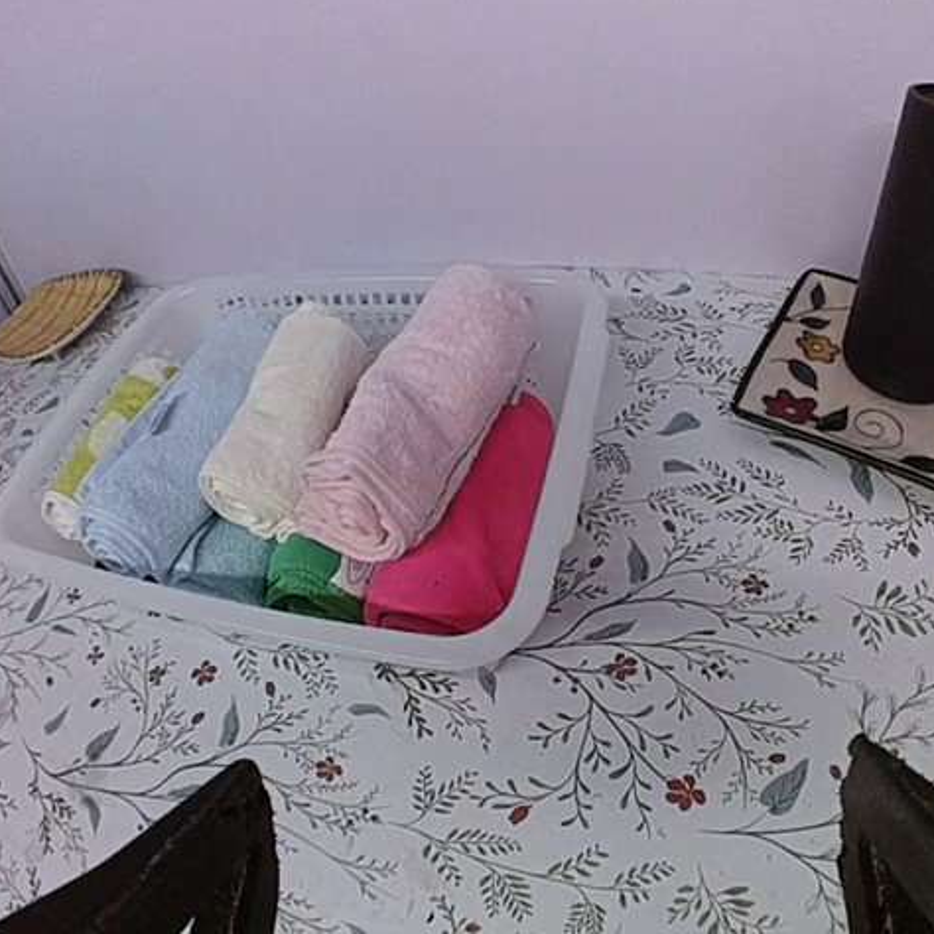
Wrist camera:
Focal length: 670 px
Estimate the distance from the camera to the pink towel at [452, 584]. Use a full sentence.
From the viewpoint of this photo, the pink towel at [452, 584] is 11.8 inches away.
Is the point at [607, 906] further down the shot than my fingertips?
Yes.
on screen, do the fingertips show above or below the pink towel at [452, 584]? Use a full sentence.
The fingertips appear below the pink towel at [452, 584] in the image.
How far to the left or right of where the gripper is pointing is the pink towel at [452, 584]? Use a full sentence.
The left/right gap between the gripper fingers and the pink towel at [452, 584] measures 1.8 inches to the left.
